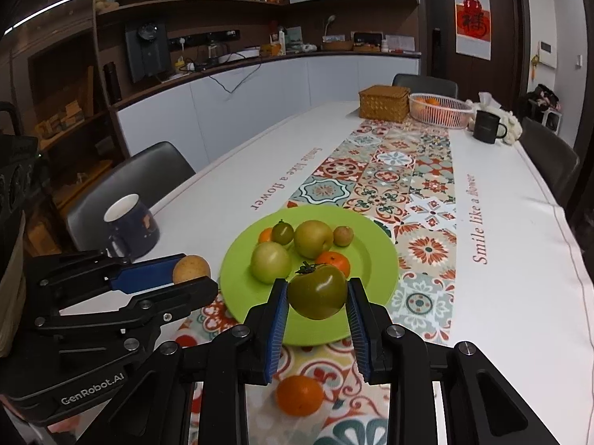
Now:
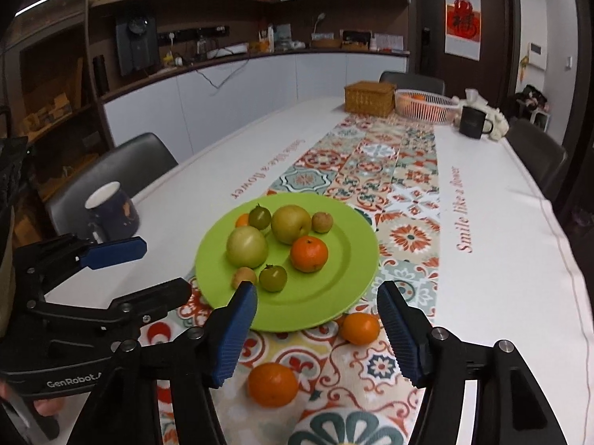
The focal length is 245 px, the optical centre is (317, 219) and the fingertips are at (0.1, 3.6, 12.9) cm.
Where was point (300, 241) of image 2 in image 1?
[323, 256]
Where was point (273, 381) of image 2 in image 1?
[301, 393]
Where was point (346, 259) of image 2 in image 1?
[367, 273]
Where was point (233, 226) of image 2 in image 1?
[257, 241]
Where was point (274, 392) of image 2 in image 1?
[299, 402]
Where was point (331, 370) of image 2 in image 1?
[353, 380]
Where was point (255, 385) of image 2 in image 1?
[284, 397]
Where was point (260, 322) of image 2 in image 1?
[287, 336]
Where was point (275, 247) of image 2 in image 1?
[298, 261]
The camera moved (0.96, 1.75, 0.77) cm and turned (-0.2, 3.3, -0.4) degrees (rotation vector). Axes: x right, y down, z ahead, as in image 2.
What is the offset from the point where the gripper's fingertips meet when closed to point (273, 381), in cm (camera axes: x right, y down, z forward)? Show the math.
In image 1: (301, 393)
Lens distortion: too large to triangulate
Estimated depth ~ 15.1 cm
Right of the camera ~ -3.2 cm
Down from the camera ~ 12.1 cm
From the fingertips = (right, down, depth) - fingertips = (-3.2, 12.1, 15.1) - (0.1, 3.6, 12.9) = (-3.3, 8.5, 2.2) cm
Between the fingers? no
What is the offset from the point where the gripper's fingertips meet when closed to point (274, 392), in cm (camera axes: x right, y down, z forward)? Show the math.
In image 1: (299, 402)
Lens distortion: too large to triangulate
Estimated depth ~ 14.6 cm
Right of the camera ~ -3.2 cm
Down from the camera ~ 12.8 cm
From the fingertips = (right, down, depth) - fingertips = (-3.2, 12.8, 14.6) - (0.1, 3.6, 12.9) = (-3.3, 9.2, 1.7) cm
Between the fingers? no
